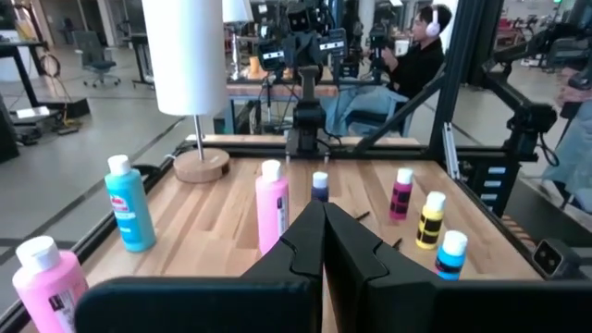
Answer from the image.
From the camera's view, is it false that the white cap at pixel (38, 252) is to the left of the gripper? no
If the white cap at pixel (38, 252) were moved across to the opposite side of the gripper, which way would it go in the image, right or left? right
